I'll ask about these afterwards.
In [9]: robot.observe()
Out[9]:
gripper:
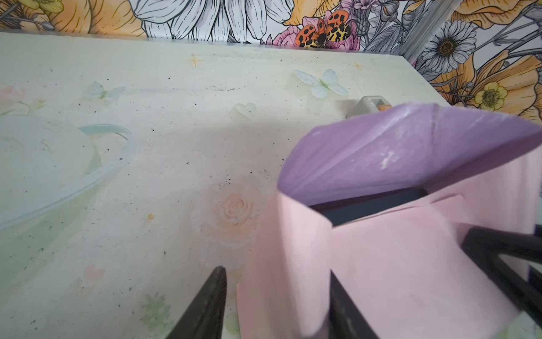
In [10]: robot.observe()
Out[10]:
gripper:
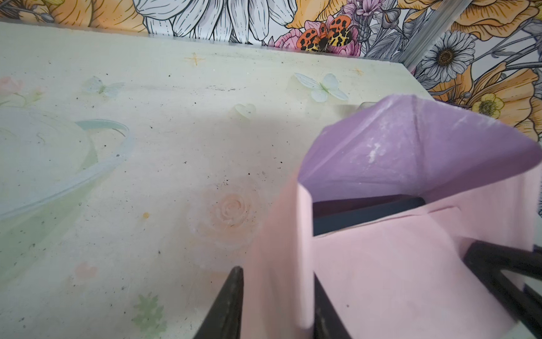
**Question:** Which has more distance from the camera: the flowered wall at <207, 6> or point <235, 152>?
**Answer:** The flowered wall at <207, 6>, I'd say.

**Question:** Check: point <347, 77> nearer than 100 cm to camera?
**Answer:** yep

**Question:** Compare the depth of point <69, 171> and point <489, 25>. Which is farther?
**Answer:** I'd go with point <489, 25>.

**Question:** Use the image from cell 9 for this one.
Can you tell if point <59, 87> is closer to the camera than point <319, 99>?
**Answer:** yep

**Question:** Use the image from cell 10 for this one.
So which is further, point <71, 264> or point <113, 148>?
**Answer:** Point <113, 148> is more distant.

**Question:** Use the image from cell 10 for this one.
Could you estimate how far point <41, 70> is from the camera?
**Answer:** It's 27.3 cm away.

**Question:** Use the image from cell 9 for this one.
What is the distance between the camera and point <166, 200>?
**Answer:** It's about 23.5 cm away.

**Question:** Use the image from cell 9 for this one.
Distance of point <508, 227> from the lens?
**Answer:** Roughly 12.2 cm from the viewpoint.

